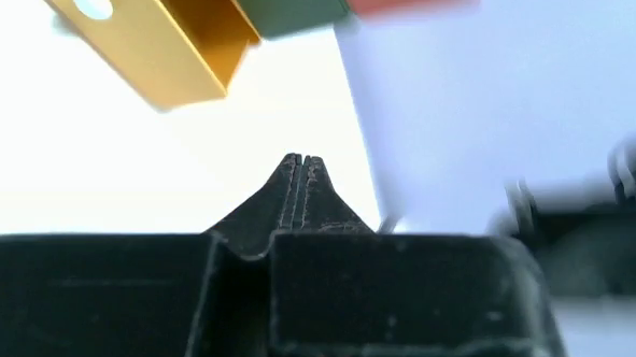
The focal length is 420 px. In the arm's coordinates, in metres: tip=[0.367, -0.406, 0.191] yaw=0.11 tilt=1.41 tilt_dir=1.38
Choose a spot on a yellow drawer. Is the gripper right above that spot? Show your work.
Yellow drawer: at (174, 36)
Spot straight below the gripper: (23, 198)
Error right in the image ≈ 0.029 m
Error up in the image ≈ 0.098 m
Image right, in the arm's axes = (cos(yaw), sin(yaw)) = (cos(0.11), sin(0.11)) = (0.994, 0.110)
Image up, in the arm's axes = (-sin(yaw), cos(yaw)) = (-0.110, 0.994)
Move = error right × image right + error up × image up = 0.029 × (0.994, 0.110) + 0.098 × (-0.110, 0.994) = (0.018, 0.101) m
Goal = tip + move = (0.367, -0.406) + (0.018, 0.101) = (0.385, -0.305) m
Length of the move = √(0.018² + 0.101²) = 0.103 m
Lined up (within 0.02 m)? 0.103 ≥ 0.02, so no
